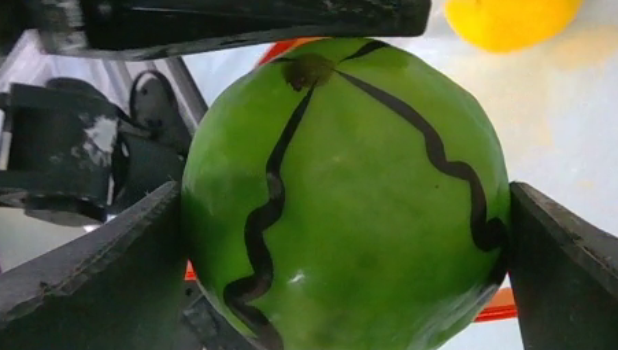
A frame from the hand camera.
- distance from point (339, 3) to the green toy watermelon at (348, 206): 4.9 cm
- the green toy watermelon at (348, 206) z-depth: 11.2 cm
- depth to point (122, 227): 11.4 cm
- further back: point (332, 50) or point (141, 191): point (141, 191)
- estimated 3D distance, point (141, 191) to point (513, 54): 26.7 cm
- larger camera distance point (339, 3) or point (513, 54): point (513, 54)
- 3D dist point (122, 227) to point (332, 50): 5.6 cm
